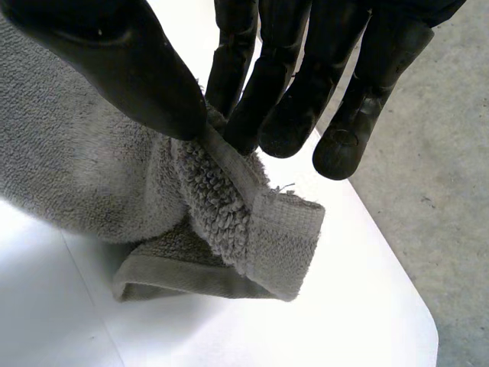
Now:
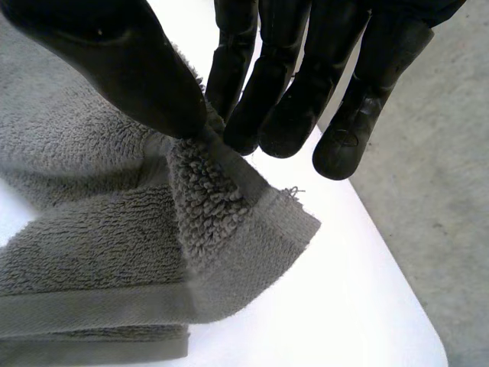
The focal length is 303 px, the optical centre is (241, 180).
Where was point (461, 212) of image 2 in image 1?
[448, 185]
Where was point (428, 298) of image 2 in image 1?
[417, 273]
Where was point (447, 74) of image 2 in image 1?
[432, 42]
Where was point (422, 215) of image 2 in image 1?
[409, 190]
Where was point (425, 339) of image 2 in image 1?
[416, 314]
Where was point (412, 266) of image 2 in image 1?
[401, 242]
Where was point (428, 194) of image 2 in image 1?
[415, 168]
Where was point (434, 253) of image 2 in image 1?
[422, 228]
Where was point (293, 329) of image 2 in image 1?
[290, 321]
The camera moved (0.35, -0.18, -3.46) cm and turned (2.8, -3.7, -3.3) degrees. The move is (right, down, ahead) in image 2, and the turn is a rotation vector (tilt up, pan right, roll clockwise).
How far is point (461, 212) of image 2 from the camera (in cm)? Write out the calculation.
Same point in image 1: (448, 185)
Lens distortion: small
Without the rotation = (448, 185) rotated by (-2.8, 3.7, 3.3) degrees = (478, 214)
Disparity in x = 478 - 461 = 17 px
Pixels from centre = 478 - 241 = 237 px
Depth = (focal length · move right - pixels from centre · move ahead) / disparity = (303 · 0.35 - 237 · (-3.46)) / 17 = (106.05 - (-820.02)) / 17 = 926.07 / 17 = 54.5 cm
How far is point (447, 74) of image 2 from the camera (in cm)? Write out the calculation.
Same point in image 1: (432, 42)
Lens distortion: small
Without the rotation = (432, 42) rotated by (-2.8, 3.7, 3.3) degrees = (464, 66)
Disparity in x = 464 - 447 = 17 px
Pixels from centre = 464 - 241 = 223 px
Depth = (focal length · move right - pixels from centre · move ahead) / disparity = (303 · 0.35 - 223 · (-3.46)) / 17 = (106.05 - (-771.58)) / 17 = 877.63 / 17 = 51.6 cm
